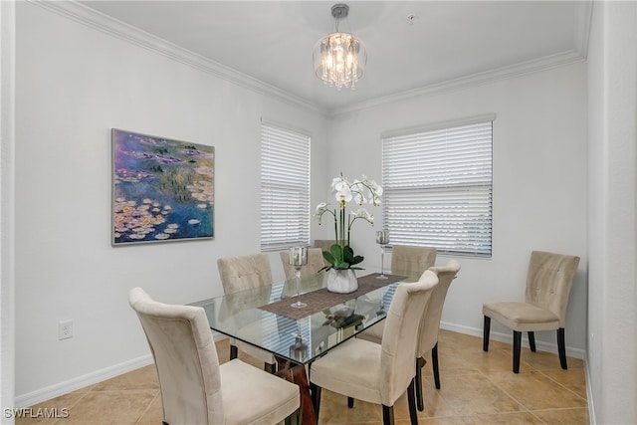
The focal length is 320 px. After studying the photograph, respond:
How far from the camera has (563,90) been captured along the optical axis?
298 cm

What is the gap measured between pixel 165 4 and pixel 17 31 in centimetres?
95

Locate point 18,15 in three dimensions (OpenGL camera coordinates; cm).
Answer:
(-197, 130, -208)

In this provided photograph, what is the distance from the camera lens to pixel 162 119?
9.21ft

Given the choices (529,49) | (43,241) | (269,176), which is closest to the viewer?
(43,241)

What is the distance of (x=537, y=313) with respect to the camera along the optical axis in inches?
105

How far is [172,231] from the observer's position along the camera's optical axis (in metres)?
2.84

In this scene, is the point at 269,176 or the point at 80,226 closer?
the point at 80,226

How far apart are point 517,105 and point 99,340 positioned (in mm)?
4308

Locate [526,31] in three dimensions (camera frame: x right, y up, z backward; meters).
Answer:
(1.69, 1.48, -2.59)

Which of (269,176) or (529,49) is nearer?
(529,49)

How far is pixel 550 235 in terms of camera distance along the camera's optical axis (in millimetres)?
3041

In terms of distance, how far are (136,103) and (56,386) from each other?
2.19 m

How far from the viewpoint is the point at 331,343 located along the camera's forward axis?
1.54 meters

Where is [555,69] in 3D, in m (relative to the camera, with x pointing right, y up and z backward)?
(2.26, 1.36, -3.01)

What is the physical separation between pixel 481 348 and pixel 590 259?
1269mm

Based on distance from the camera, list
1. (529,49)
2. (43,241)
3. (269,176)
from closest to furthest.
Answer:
(43,241) < (529,49) < (269,176)

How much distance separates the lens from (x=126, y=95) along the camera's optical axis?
2576 mm

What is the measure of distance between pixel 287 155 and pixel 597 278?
3.20 metres

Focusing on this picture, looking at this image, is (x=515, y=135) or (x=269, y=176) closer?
(x=515, y=135)

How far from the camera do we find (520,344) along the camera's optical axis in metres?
2.59

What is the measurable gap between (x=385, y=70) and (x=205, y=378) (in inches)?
125

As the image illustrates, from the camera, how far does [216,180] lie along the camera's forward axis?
3215 millimetres
